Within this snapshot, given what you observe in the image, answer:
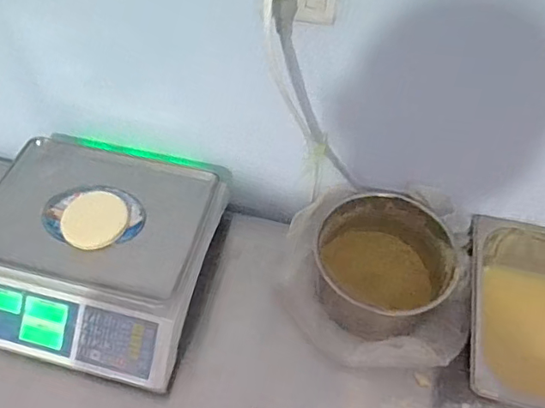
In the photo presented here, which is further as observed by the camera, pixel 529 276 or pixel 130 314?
pixel 529 276

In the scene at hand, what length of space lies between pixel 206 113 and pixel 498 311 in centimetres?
82.8

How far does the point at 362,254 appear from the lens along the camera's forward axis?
32.76 inches

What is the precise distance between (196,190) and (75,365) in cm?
29.5

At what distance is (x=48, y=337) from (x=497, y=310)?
0.687 metres

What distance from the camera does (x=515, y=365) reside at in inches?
31.24

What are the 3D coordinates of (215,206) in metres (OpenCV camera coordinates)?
(-0.088, 0.003, 0.782)

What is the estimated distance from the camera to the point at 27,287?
709 mm

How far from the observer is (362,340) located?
2.364 feet

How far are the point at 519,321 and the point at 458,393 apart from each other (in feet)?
0.629

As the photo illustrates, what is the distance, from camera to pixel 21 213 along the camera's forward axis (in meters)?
0.746

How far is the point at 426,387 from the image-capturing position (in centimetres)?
70.9

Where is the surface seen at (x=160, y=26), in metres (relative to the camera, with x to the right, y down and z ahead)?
(-0.357, -0.569, 1.585)

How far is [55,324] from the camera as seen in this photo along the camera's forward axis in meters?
0.705

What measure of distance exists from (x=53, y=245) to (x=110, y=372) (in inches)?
7.66

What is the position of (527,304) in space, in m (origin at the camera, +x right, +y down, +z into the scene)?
(0.401, 0.158, 0.832)

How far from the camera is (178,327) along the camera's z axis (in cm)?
71.3

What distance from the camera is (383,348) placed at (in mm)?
712

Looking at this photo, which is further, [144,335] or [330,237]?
[330,237]

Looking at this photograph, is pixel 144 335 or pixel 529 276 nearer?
pixel 144 335

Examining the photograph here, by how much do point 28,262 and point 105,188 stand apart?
0.505 feet
